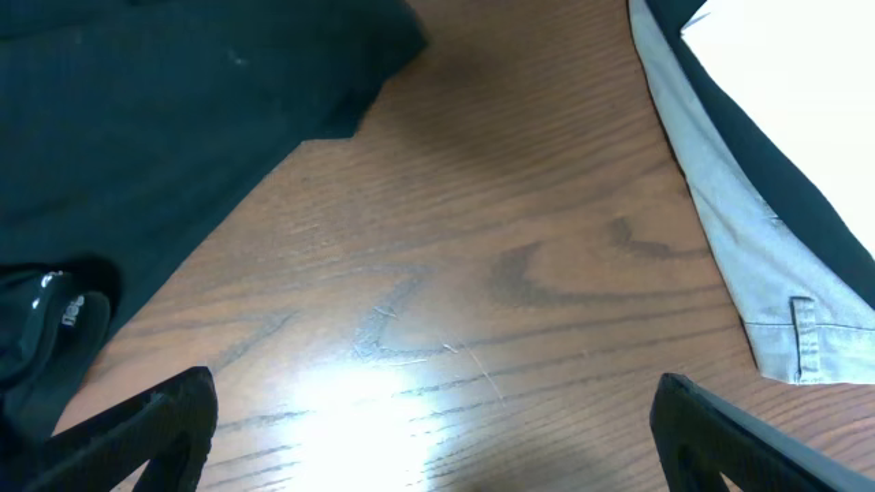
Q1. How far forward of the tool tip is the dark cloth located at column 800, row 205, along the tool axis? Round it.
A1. about 0.16 metres

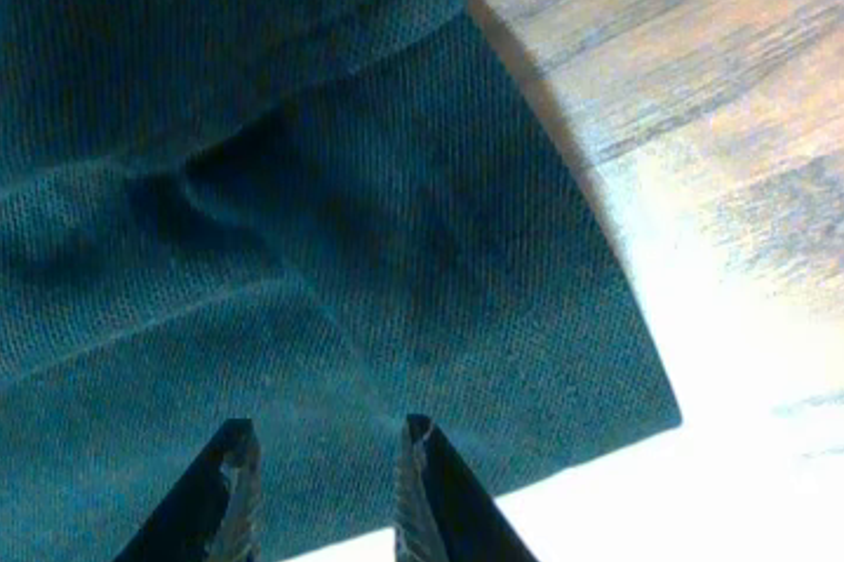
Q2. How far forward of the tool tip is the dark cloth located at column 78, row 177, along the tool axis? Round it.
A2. about 0.03 metres

